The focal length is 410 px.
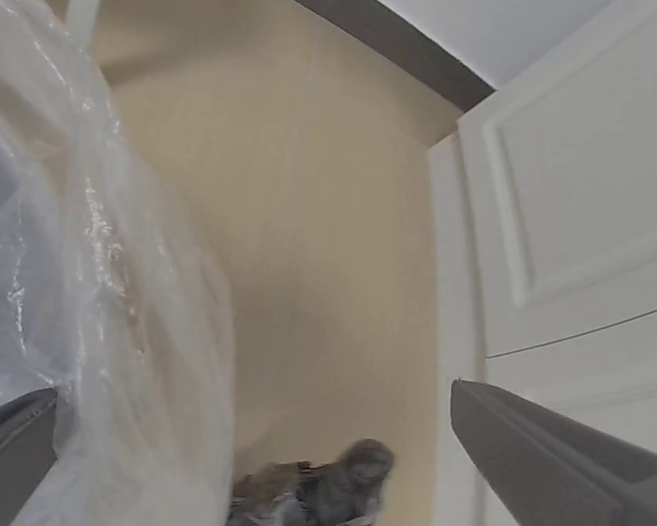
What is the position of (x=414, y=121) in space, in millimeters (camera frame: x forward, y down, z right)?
(755, -267, 172)

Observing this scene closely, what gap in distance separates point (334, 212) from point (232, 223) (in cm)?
15.4

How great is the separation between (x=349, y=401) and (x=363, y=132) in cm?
40.9

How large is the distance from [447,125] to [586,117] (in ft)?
1.314

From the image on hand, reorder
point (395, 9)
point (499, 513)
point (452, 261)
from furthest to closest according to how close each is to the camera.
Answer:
point (395, 9), point (452, 261), point (499, 513)

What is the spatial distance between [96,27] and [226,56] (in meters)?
0.187

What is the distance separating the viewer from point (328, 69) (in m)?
0.650

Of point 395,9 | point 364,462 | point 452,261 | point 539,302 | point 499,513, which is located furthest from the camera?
point 395,9

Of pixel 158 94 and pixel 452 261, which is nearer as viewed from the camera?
pixel 158 94

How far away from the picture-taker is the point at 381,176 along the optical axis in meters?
0.630

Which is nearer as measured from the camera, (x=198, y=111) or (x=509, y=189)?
(x=198, y=111)

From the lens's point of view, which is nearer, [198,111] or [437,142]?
[198,111]

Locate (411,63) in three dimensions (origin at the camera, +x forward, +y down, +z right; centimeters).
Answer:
(79.5, -41.1, 18.8)

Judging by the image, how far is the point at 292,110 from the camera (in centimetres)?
56.0

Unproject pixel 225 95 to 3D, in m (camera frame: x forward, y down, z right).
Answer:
(0.491, -0.219, -0.133)

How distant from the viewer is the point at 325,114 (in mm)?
601

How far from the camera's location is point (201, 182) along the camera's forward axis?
432 mm

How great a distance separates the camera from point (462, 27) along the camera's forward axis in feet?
2.335

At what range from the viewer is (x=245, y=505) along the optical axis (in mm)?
279

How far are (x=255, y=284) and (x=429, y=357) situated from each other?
27.2 cm

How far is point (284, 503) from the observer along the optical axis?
27.7 centimetres

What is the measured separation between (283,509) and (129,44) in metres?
0.522

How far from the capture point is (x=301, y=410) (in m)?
0.423
